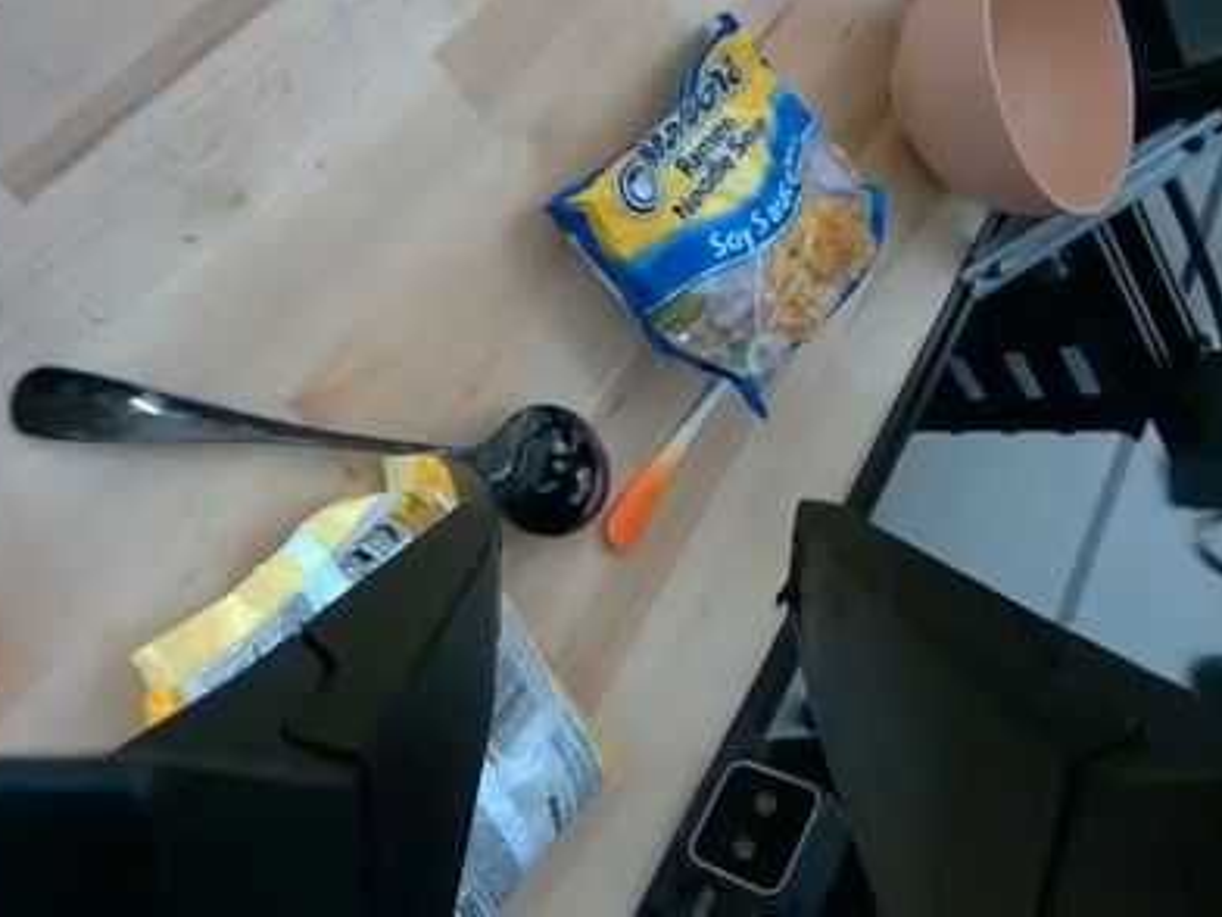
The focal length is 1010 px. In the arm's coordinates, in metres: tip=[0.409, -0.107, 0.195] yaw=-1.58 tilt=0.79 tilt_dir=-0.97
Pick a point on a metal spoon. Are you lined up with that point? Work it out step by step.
Metal spoon: pixel (540, 460)
Going straight down, the gripper lands at: (108, 482)
Offset right in the image ≈ 0.137 m
Offset up in the image ≈ 0.004 m
Image right, in the arm's axes = (cos(yaw), sin(yaw)) = (cos(-1.58), sin(-1.58)) = (-0.009, -1.000)
Image up, in the arm's axes = (-sin(yaw), cos(yaw)) = (1.000, -0.009)
Move = offset right · image right + offset up · image up = 0.137 · (-0.009, -1.000) + 0.004 · (1.000, -0.009) = (0.003, -0.137) m
Target = tip + move = (0.409, -0.107) + (0.003, -0.137) = (0.412, -0.244) m
Distance to move = √(0.003² + (-0.137)²) = 0.137 m
Lined up (within 0.02 m)? 0.137 ≥ 0.02, so no
